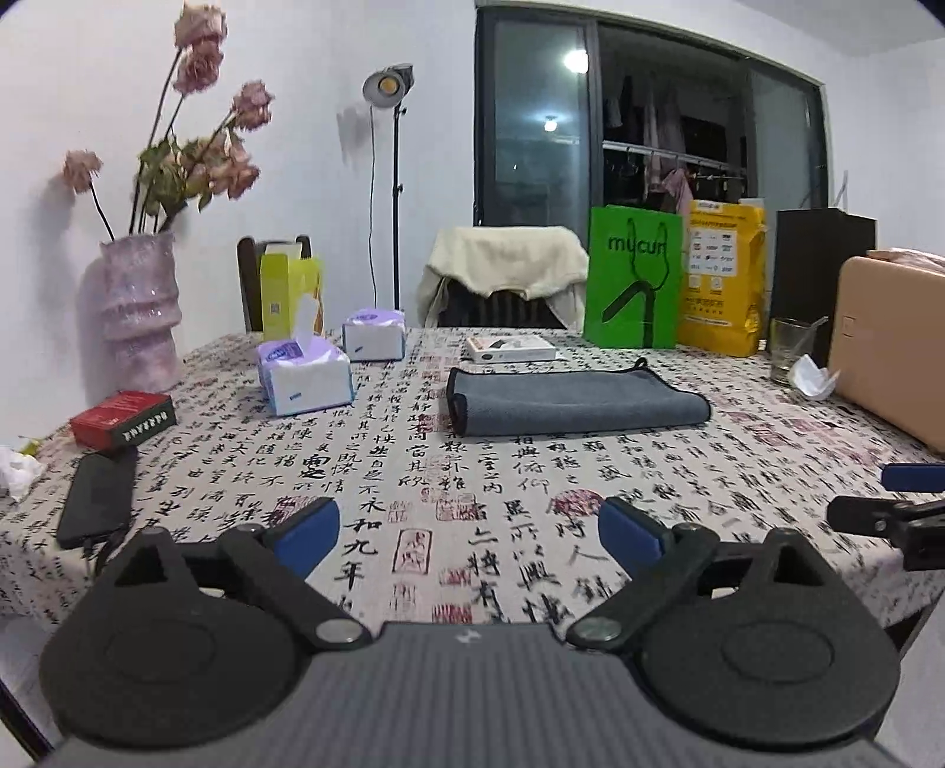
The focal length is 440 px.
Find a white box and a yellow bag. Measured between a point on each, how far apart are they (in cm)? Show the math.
White box: pixel (523, 348), depth ≈ 69.3 cm
Yellow bag: pixel (723, 283), depth ≈ 74.8 cm
Offset in the image plane ≈ 43.9 cm
Depth offset = 74.8 − 69.3 = 5.5 cm
Distance = √(offset in the image plane² + depth offset²) = √(43.9² + 5.5²) = 44.2 cm
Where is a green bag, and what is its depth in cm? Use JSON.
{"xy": [635, 273], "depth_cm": 76.5}
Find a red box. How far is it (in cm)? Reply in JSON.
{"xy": [129, 417], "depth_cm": 37.6}
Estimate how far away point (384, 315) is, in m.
0.726
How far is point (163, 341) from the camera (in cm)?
54.2
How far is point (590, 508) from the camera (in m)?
0.317
